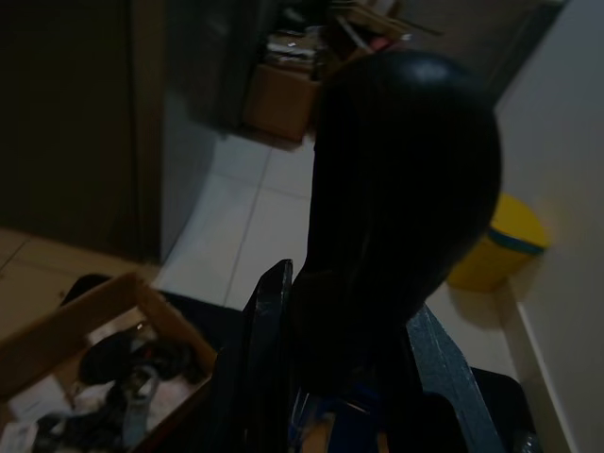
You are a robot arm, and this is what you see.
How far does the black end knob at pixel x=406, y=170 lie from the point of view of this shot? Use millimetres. 53 millimeters
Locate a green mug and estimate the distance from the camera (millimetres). I don't see the green mug anywhere in the frame.
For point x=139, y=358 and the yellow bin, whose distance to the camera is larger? The yellow bin
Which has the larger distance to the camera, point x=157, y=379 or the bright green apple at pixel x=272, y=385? There isn't a bright green apple in this view.
